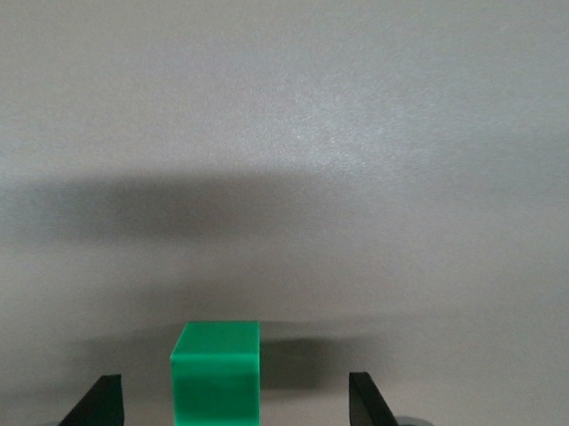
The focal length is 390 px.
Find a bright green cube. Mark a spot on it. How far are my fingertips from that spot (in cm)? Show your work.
Where the fingertips would meet: at (236, 380), depth ≈ 16.4 cm
Bright green cube: at (215, 353), depth ≈ 15.0 cm
Ahead = object depth - fingertip depth = 15.0 - 16.4 = -1.4 cm
Right of the fingertips ≈ -0.7 cm
Down from the fingertips ≈ -1.6 cm
Total distance = √(ahead² + right² + down²) = √((-1.4)² + (-0.7)² + (-1.6)²) = 2.2 cm
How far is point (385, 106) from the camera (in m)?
0.164
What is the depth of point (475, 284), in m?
0.178
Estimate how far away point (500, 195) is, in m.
0.171
